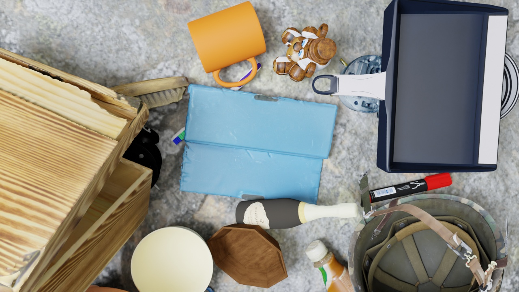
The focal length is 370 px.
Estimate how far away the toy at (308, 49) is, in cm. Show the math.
Opposite edges: (276, 57), (332, 57)
Actual size ≈ 8.2 cm
Size in pixels = 332 - 276 = 56 px
Distance = focal length * actual size / size in pixels = 370 * 8.2 / 56 = 54.2 cm
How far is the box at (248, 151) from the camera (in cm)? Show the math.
Opposite edges: (184, 136), (328, 156)
Actual size ≈ 22.9 cm
Size in pixels = sqrt((328 - 184)^2 + (156 - 136)^2) = 145 px
Distance = focal length * actual size / size in pixels = 370 * 22.9 / 145 = 58.4 cm
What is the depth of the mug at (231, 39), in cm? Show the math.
Opposite edges: (218, 11), (245, 84)
Actual size ≈ 11.7 cm
Size in pixels = sqrt((245 - 218)^2 + (84 - 11)^2) = 78 px
Distance = focal length * actual size / size in pixels = 370 * 11.7 / 78 = 55.5 cm
